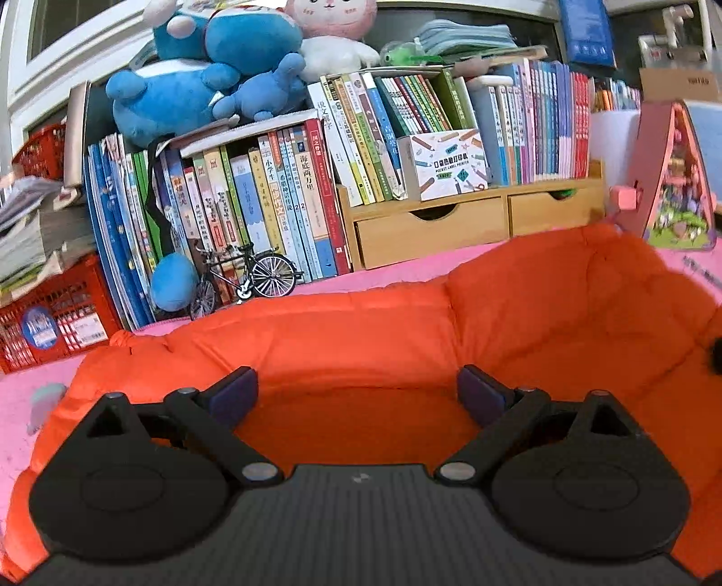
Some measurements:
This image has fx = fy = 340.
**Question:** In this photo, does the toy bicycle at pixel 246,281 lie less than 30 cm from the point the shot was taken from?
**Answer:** no

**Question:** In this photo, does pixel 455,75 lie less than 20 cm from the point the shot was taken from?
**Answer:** no

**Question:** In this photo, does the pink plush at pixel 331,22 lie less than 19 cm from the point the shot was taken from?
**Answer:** no

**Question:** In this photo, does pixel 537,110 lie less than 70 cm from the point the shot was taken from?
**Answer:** yes

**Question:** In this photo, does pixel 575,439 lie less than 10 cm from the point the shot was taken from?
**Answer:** yes

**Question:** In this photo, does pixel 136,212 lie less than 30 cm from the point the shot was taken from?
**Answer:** no

